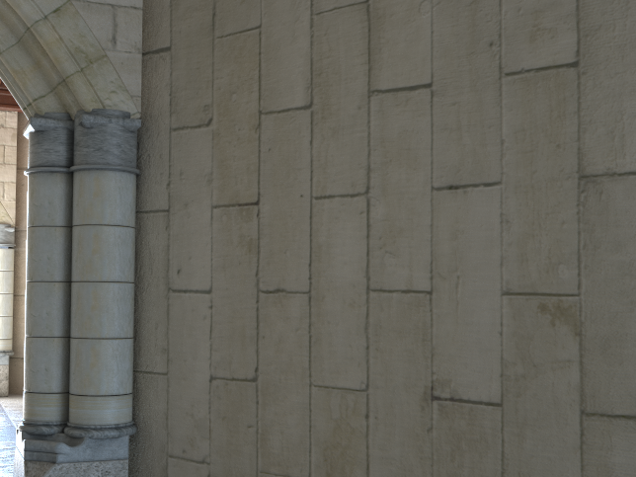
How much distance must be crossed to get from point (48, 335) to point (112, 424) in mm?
460

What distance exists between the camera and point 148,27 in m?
3.80

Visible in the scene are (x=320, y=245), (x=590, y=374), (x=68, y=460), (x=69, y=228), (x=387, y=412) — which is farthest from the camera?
(x=69, y=228)

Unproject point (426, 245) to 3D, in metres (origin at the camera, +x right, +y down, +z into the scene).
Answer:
(0.36, 0.02, 2.88)

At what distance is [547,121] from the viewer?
8.73 ft

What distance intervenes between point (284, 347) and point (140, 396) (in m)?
0.83

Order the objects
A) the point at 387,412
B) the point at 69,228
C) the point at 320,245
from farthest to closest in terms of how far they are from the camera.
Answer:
the point at 69,228 > the point at 320,245 > the point at 387,412

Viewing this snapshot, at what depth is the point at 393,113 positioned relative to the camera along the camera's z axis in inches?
118

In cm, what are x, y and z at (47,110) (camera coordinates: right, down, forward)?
(-114, -54, 369)

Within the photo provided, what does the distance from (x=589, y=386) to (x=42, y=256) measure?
2.26 m

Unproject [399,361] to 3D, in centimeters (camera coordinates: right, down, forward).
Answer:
(27, 41, 292)

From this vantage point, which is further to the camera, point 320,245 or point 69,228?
point 69,228

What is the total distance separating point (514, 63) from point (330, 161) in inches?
29.2

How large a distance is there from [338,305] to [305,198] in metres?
0.42

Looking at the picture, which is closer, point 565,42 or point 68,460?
point 565,42

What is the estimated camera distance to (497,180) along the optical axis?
2.75 metres

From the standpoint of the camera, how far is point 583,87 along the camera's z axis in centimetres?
260

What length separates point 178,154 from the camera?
3.63 m

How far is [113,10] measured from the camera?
3.67 metres

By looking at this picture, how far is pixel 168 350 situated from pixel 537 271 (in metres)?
1.64

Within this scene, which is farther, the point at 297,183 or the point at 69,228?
the point at 69,228

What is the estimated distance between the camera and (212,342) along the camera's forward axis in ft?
11.3

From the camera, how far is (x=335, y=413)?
10.0 feet
